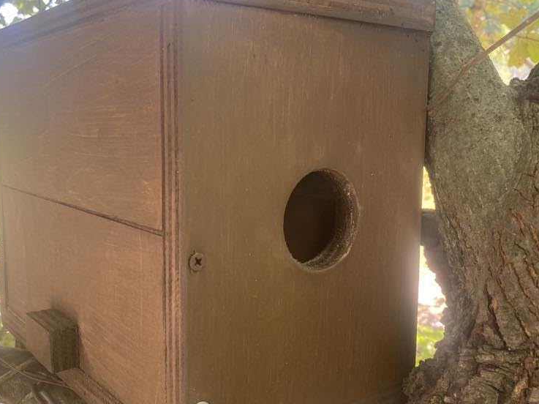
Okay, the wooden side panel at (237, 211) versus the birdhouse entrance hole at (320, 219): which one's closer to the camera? Should be the wooden side panel.
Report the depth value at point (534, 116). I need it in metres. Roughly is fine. Roughly 0.47 m from the viewpoint.
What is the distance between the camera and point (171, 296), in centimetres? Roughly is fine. That's 41 cm.
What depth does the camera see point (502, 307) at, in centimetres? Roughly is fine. Roughly 46 cm.
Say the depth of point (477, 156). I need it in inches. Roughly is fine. It's 19 in away.
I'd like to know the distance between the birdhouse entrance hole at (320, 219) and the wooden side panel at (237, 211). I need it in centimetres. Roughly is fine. Estimated: 17 cm.
